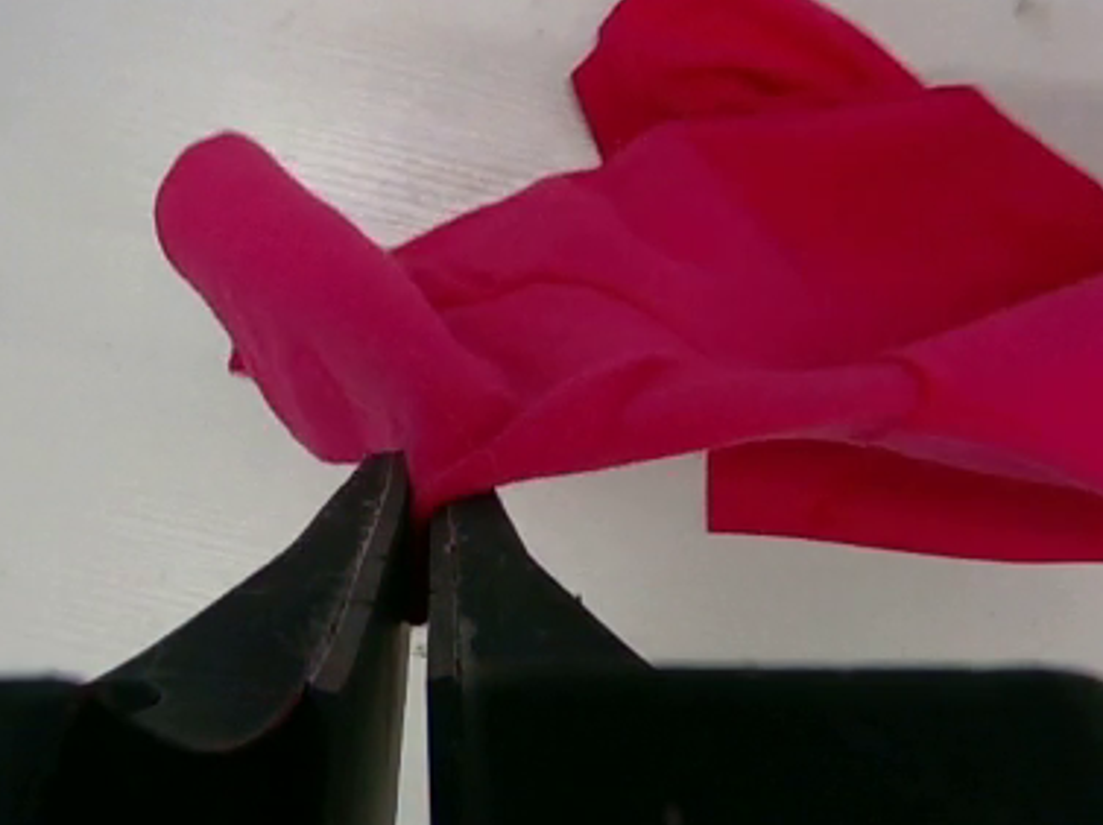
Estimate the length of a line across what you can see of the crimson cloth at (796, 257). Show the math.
Physical size: about 21.1 cm
Endpoints: (773, 534), (818, 3)
Apparent size = sqrt((818 - 773)^2 + (534 - 3)^2) = 533 px
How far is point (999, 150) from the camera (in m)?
0.436
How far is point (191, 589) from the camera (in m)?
0.463
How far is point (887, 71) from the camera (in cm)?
45.0
